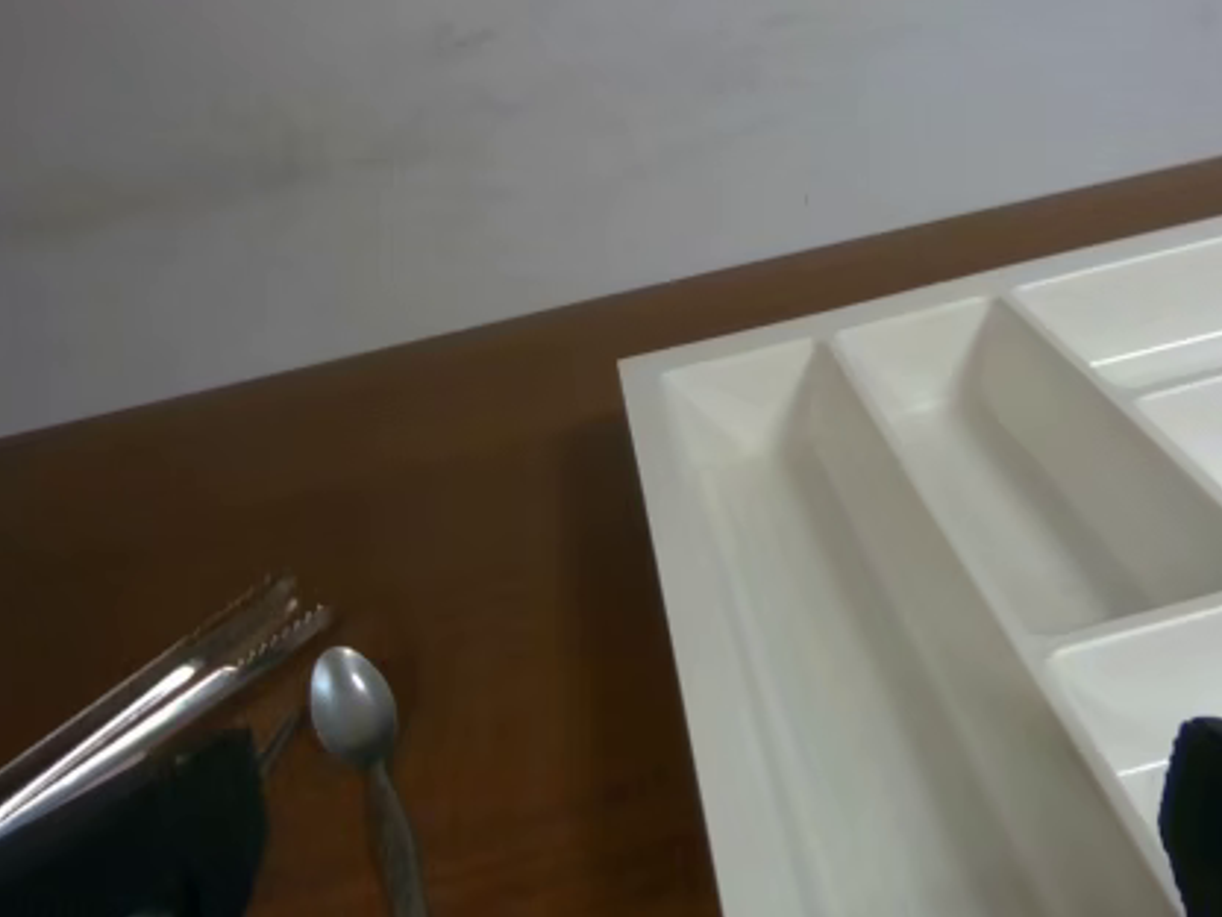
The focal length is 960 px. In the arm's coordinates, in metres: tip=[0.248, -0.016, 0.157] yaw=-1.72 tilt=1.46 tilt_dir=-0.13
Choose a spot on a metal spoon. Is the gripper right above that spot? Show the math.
Metal spoon: pixel (356, 715)
Where the gripper would land: below the picture
Error right in the picture ≈ -0.150 m
Error up in the picture ≈ 0.158 m
Picture right, in the arm's axes = (cos(yaw), sin(yaw)) = (cos(-1.72), sin(-1.72)) = (-0.149, -0.989)
Picture up, in the arm's axes = (-sin(yaw), cos(yaw)) = (0.989, -0.149)
Move = error right * picture right + error up * picture up = -0.150 * (-0.149, -0.989) + 0.158 * (0.989, -0.149) = (0.179, 0.125) m
Target = tip + move = (0.248, -0.016) + (0.179, 0.125) = (0.427, 0.109) m
Length of the move = sqrt(0.179^2 + 0.125^2) = 0.218 m
Lined up (within 0.02 m)? 0.218 >= 0.02, so no
